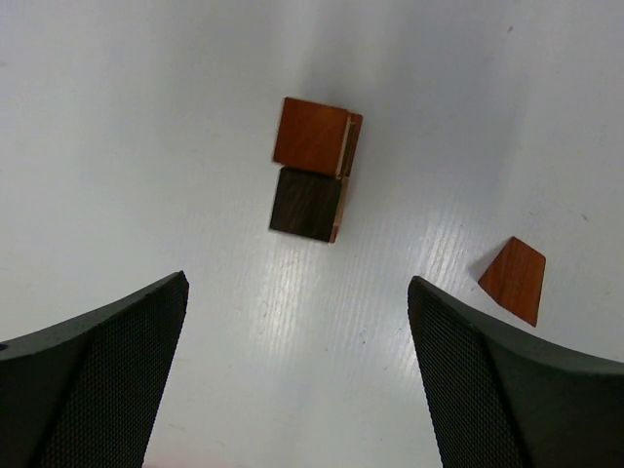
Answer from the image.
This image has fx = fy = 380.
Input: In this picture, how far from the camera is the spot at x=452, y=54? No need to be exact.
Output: Approximately 0.25m.
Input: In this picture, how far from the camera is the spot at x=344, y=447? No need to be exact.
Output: Approximately 0.32m.
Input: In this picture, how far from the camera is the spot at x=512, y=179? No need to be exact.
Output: Approximately 0.26m.
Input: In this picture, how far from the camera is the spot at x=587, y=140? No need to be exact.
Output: Approximately 0.25m.
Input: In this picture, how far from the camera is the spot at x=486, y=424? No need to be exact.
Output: Approximately 0.08m.
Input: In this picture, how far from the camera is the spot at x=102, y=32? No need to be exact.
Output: Approximately 0.27m.
